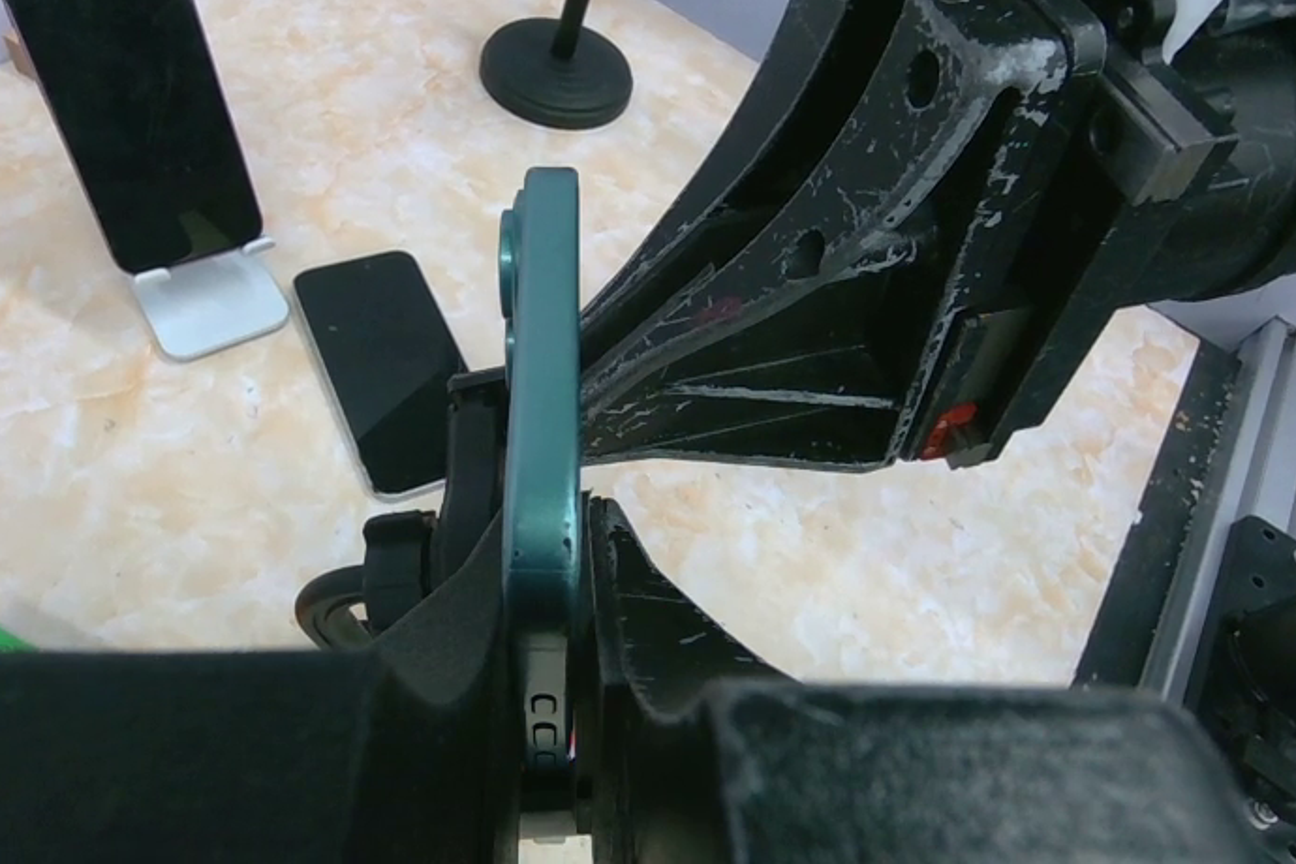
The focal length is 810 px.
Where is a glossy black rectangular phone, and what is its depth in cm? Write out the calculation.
Position in the image: (100, 14)
Edge pixels: (58, 128), (213, 64)
Size in pixels = √((213 − 58)² + (128 − 64)²) = 168 px
Physical size ≈ 7.1 cm
Distance = focal length × physical size ÷ size in pixels = 810 × 7.1 ÷ 168 = 34.2 cm
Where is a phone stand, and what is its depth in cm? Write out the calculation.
Position in the image: (211, 301)
Edge pixels: (149, 322), (275, 283)
Size in pixels = √((275 − 149)² + (322 − 283)²) = 132 px
Physical size ≈ 6.6 cm
Distance = focal length × physical size ÷ size in pixels = 810 × 6.6 ÷ 132 = 40.5 cm
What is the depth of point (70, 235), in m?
0.444
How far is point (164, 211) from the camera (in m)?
0.374
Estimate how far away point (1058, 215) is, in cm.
12.3
